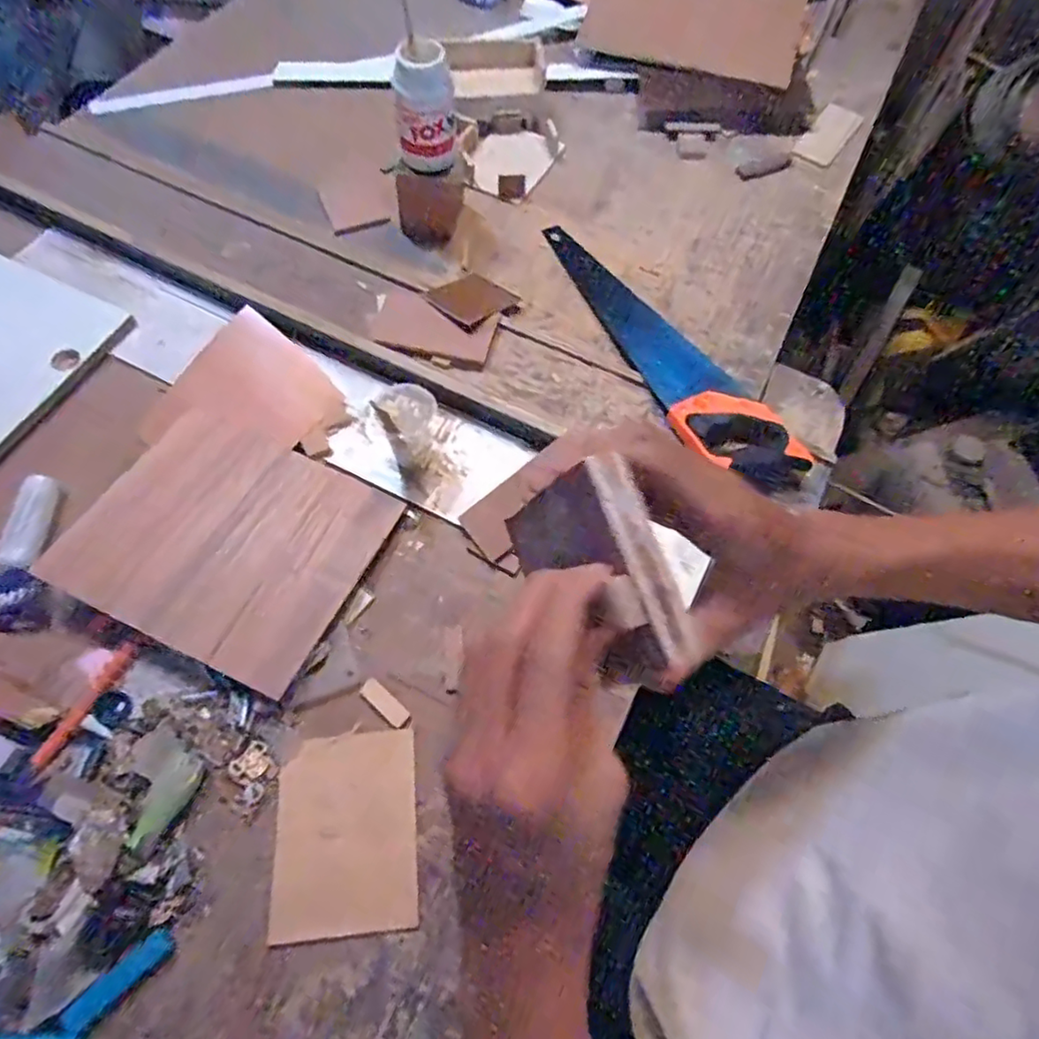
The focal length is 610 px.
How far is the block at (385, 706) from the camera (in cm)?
62.2
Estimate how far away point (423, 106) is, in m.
0.79
